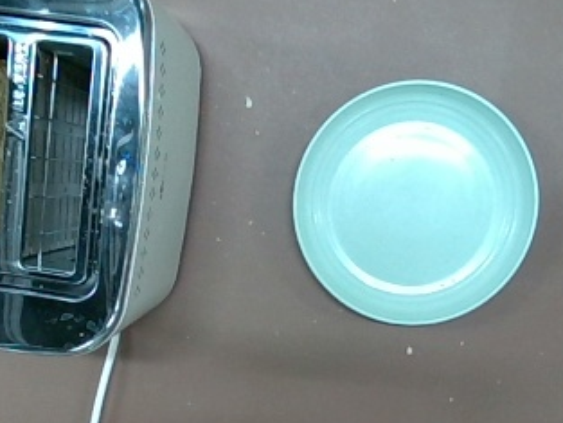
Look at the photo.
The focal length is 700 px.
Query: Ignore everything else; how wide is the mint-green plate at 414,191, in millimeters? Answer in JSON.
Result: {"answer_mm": 197}
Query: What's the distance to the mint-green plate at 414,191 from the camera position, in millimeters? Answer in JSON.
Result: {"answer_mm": 581}
